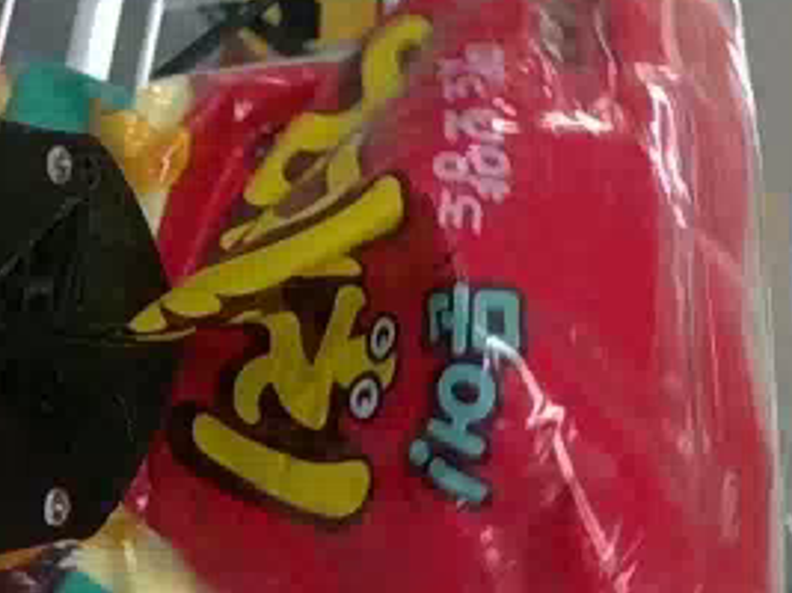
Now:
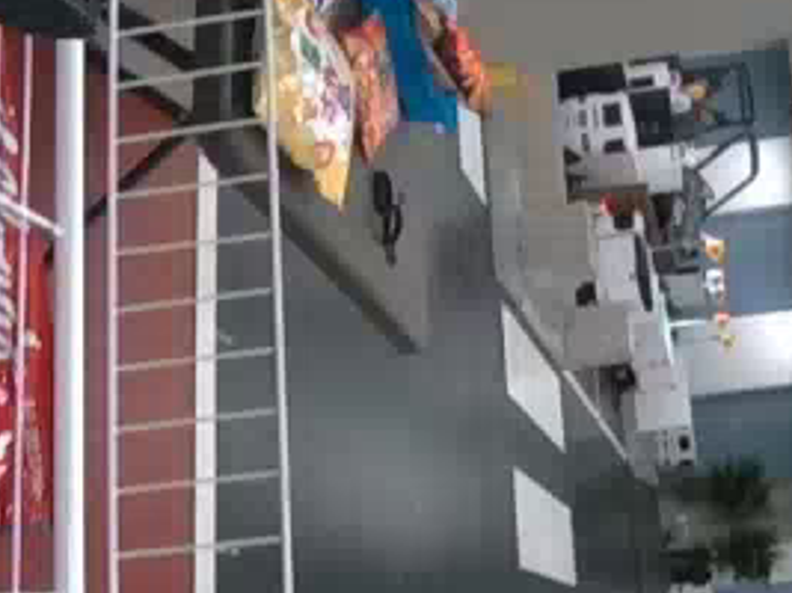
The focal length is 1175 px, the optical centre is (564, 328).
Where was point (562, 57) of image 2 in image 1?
out of view
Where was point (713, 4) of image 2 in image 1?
out of view
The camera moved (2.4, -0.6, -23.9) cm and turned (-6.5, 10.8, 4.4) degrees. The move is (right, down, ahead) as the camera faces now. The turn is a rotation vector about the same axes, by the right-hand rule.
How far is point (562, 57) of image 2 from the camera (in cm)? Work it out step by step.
Same point in image 1: out of view, so can't triangulate
Depth by eye ≈ 254.5 cm
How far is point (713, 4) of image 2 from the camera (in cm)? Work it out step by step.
Same point in image 1: out of view, so can't triangulate
Depth by eye ≈ 239.9 cm
